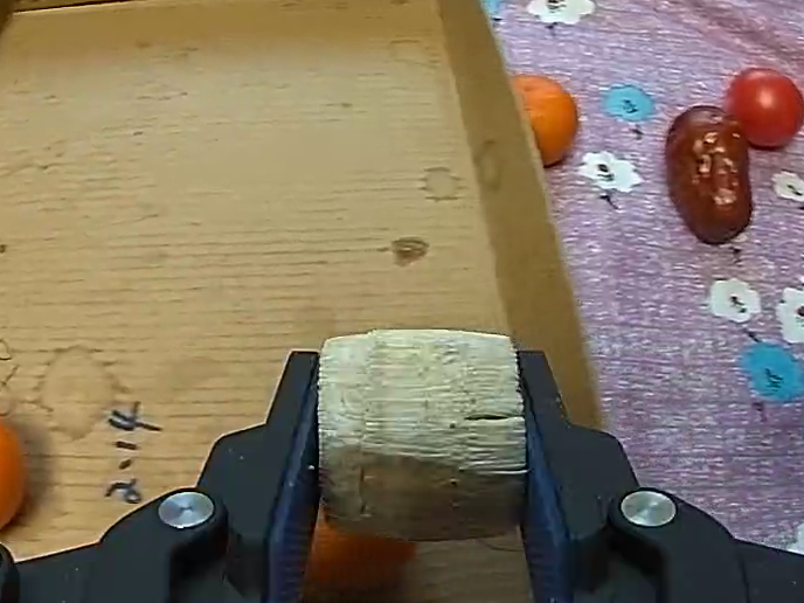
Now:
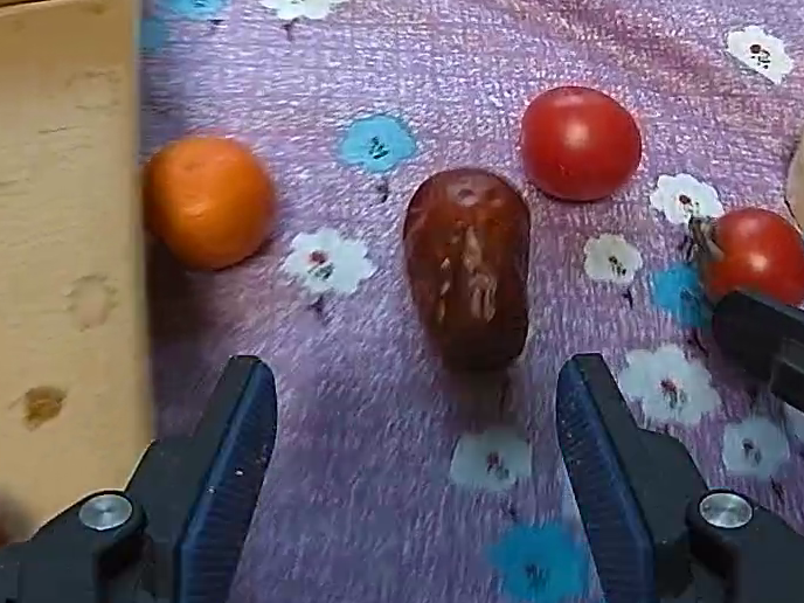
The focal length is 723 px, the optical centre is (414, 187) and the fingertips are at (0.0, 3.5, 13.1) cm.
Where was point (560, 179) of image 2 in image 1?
[757, 129]
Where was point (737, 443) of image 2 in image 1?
out of view
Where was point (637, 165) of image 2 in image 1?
[800, 130]
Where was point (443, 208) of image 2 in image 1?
[698, 130]
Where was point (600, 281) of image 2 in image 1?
[785, 198]
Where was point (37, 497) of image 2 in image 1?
[408, 314]
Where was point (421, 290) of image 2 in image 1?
[685, 186]
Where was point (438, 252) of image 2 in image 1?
[698, 154]
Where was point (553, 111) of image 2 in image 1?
[749, 83]
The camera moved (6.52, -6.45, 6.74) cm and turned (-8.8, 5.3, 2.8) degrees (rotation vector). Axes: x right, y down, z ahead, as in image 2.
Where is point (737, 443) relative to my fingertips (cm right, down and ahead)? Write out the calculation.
In image 1: out of view, so can't triangulate
Estimated depth ≈ 16.3 cm
Right of the camera ≈ 8.3 cm
Down from the camera ≈ 6.6 cm
From the fingertips = (right, down, depth) - fingertips = (8.3, 6.6, 16.3) - (0.0, 3.5, 13.1) = (8.3, 3.1, 3.2) cm
Would closing now pinch that exact spot? no
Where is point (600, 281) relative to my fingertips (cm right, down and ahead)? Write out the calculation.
In image 1: (785, 198)
Lens distortion: large, but it mostly cancels out here
Corrected for the turn = (785, 198) rotated by (8.8, -5.3, -2.8) degrees = (705, 72)
Parallax in y = 72 - 281 = -209 px
Pixels from centre = 72 - 187 = -115 px
Depth = (focal length · move down - pixels from centre · move ahead) / parallax = (723 · (-6.45) - (-115) · 6.74) / (-209) = (-4663.35 - (-775.1)) / (-209) = -3888.25 / (-209) = 18.6 cm
Right of the camera = (x - centre x) · depth / focal length = (600 - 414) · 18.6 / 723 = 4.8 cm
Down from the camera = (y - centre y) · depth / focal length = (281 - 187) · 18.6 / 723 = 2.4 cm
From the fingertips = (right, down, depth) - fingertips = (4.8, 2.4, 18.6) - (0.0, 3.5, 13.1) = (4.8, -1.1, 5.5) cm
Would closing now pinch that exact spot? no
